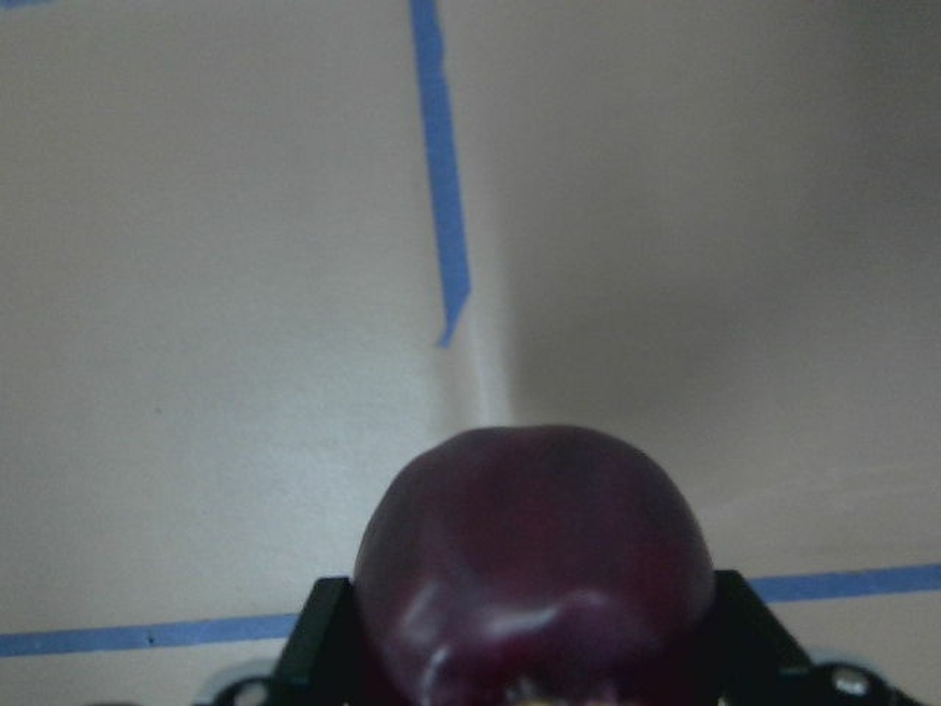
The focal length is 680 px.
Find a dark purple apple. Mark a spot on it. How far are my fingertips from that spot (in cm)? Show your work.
Where the fingertips would meet: pixel (523, 599), depth ≈ 16.0 cm
Dark purple apple: pixel (534, 567), depth ≈ 12.1 cm
Ahead = object depth − fingertip depth = 12.1 − 16.0 = -3.9 cm
Right of the fingertips ≈ -0.1 cm
Down from the fingertips ≈ -2.0 cm
Distance = √(ahead² + right² + down²) = √((-3.9)² + (-0.1)² + (-2.0)²) = 4.4 cm
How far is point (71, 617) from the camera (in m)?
0.260
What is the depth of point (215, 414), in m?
0.239
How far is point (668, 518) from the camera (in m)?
0.135
